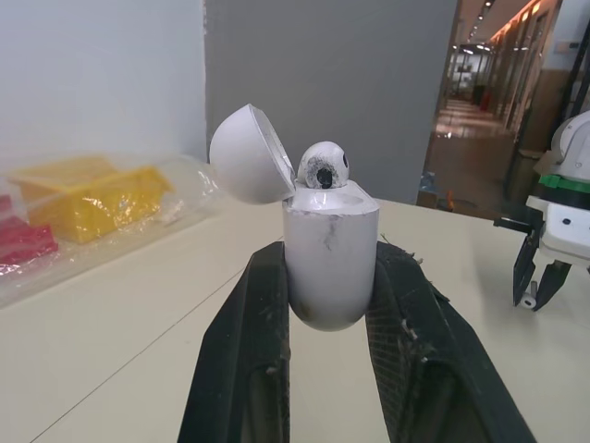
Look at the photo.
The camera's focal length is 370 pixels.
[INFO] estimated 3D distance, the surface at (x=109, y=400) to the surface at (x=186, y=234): 0.27 metres
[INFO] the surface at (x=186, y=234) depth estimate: 0.50 metres
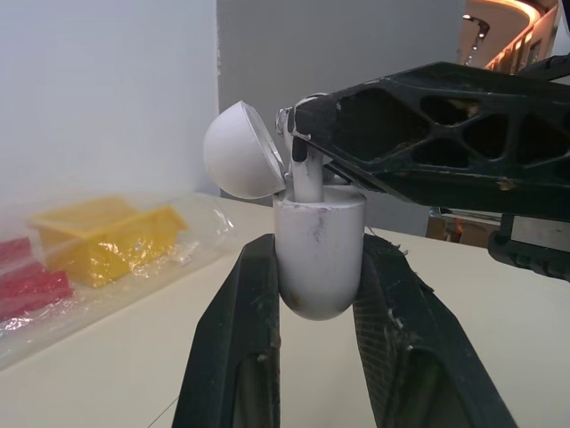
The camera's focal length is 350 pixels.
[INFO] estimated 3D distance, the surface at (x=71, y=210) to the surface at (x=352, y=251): 0.52 metres
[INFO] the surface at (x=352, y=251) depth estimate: 0.08 metres
